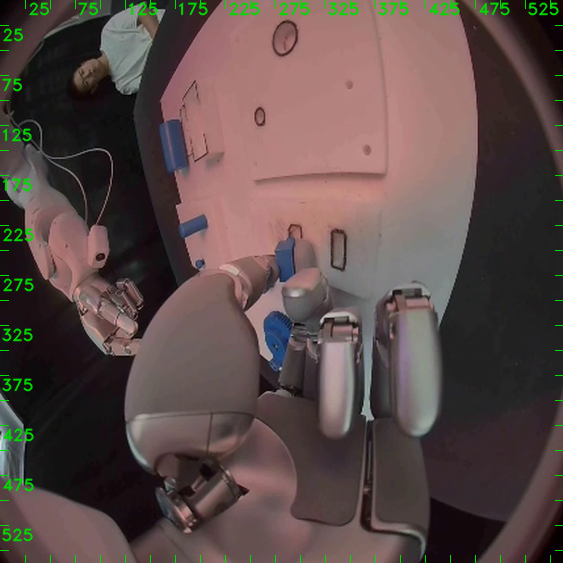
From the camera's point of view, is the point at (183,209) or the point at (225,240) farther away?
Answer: The point at (183,209)
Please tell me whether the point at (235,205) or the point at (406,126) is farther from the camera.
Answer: The point at (235,205)
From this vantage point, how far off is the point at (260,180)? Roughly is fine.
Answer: 15 centimetres
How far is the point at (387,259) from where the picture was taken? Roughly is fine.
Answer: 11 centimetres
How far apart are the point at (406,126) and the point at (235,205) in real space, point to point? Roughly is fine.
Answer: 17 centimetres
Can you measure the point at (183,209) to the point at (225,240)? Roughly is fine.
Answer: 12 centimetres
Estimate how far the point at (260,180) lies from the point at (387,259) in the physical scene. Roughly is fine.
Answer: 12 centimetres
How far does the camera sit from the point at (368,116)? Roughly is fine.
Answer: 8 centimetres
